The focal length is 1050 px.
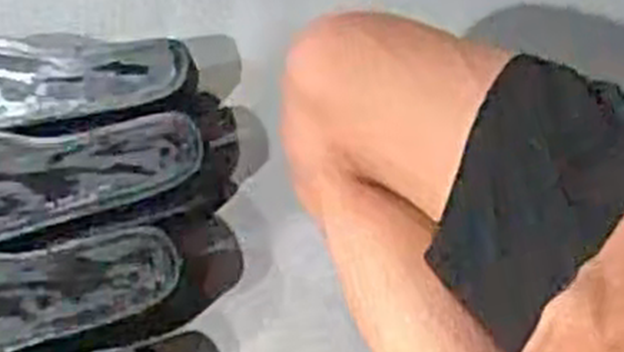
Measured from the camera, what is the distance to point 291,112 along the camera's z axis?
2.056ft

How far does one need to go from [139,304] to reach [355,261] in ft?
0.606

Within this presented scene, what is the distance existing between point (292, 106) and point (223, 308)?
189 millimetres

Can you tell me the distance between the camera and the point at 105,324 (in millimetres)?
721

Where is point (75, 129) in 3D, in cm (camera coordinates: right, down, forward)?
(-17.7, -3.5, 79.4)

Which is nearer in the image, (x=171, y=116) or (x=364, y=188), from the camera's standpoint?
(x=364, y=188)

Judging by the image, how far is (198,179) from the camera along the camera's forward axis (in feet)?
2.568

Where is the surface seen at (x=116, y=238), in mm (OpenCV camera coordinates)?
(-138, 44, 749)

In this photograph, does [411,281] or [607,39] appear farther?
[607,39]

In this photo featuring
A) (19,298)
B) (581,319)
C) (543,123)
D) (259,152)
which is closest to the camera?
(581,319)

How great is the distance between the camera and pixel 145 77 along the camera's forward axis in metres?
0.808

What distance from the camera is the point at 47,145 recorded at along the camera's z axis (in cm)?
79.3

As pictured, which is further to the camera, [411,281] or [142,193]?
[142,193]

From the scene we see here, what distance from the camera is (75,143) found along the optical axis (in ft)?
2.590

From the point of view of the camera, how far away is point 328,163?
62.3 cm

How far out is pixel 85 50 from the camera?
0.834 m

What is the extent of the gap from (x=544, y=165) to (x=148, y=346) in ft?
0.981

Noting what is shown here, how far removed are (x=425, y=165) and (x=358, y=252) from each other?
0.213 feet

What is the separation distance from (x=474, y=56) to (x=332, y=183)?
0.112 m

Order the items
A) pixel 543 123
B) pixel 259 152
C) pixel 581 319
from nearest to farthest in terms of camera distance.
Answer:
pixel 581 319, pixel 543 123, pixel 259 152

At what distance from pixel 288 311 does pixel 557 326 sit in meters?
0.429

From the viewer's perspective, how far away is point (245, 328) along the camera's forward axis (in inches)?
29.28

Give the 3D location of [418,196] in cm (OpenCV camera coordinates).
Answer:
(6.4, 1.2, 62.7)
